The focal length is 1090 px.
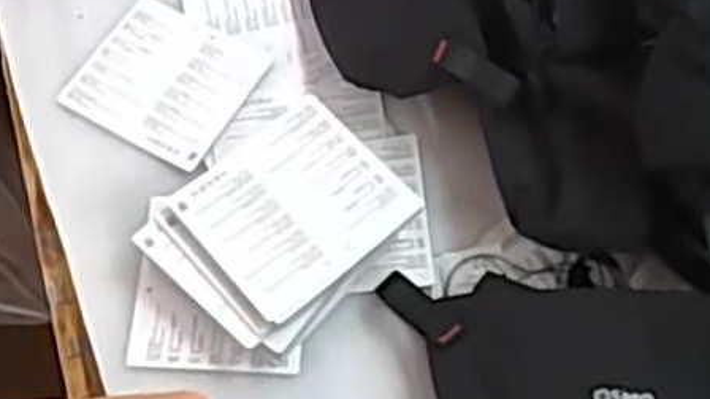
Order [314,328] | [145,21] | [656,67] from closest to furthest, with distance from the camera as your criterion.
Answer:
[656,67] → [314,328] → [145,21]

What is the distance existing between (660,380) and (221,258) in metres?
0.22

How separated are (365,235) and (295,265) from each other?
0.04 meters

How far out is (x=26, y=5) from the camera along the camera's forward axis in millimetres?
668

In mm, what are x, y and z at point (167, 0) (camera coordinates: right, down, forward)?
(-118, -125, 670)

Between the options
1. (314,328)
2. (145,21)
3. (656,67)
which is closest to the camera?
(656,67)

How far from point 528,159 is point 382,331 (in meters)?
0.12

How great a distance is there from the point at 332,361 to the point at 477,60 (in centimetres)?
17.5

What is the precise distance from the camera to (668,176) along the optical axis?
517 millimetres

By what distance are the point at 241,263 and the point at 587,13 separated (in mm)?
217

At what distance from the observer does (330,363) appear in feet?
1.86

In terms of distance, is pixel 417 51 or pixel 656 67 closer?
pixel 656 67

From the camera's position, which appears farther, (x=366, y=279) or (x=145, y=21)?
(x=145, y=21)

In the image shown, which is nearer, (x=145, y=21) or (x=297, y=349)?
(x=297, y=349)

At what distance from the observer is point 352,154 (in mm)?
585

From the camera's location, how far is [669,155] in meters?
0.51

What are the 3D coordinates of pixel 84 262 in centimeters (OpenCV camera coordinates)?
(-14.8, 3.4, 59.3)

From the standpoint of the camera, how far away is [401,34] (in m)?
0.60

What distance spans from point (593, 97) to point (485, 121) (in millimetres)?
61

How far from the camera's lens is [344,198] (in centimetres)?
57.5

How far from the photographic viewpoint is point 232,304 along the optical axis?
0.56 meters

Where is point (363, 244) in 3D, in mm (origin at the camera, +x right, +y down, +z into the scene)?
(4, 23, 565)

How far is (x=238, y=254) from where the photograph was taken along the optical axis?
55.8cm
